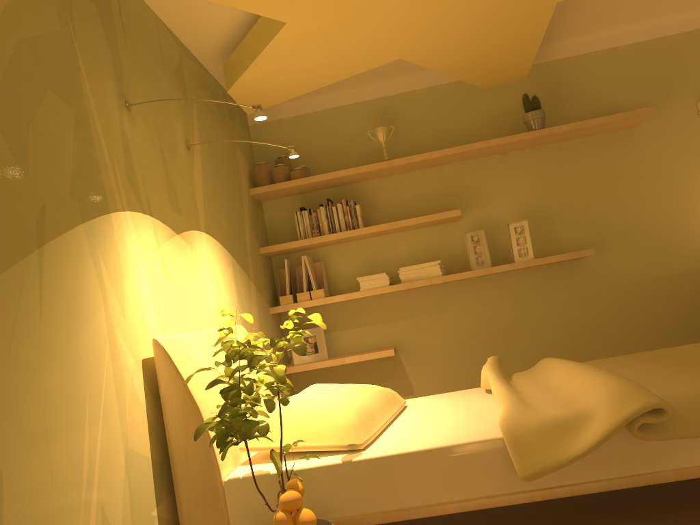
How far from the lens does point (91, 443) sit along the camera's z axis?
1.69 metres

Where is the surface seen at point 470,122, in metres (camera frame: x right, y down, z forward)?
(0.83, -0.97, 4.19)

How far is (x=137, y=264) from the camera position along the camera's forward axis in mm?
2175

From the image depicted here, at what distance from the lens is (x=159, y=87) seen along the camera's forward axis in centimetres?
273

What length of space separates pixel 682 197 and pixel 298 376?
2.84 metres

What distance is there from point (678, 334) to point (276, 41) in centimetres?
311

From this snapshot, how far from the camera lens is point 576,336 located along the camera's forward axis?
158 inches

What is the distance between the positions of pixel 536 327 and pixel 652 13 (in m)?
2.16

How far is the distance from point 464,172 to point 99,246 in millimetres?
2802

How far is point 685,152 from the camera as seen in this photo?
13.2ft

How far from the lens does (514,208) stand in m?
4.12

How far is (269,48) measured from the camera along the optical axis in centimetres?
288

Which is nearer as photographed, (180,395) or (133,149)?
(180,395)

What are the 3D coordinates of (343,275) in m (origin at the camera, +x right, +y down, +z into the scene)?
(-0.05, 0.09, 4.22)

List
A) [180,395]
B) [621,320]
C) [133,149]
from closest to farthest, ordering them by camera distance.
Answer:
[180,395], [133,149], [621,320]

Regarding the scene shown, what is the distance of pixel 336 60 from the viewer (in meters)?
3.15

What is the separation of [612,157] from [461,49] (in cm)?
146

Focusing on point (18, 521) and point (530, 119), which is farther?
point (530, 119)

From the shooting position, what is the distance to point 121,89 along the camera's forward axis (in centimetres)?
232

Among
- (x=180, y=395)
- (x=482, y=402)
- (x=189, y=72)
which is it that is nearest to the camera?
(x=180, y=395)

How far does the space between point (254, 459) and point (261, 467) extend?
0.56ft

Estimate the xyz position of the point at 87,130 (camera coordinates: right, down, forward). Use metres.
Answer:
(-0.86, -0.43, 2.00)

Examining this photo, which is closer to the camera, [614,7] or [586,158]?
[614,7]
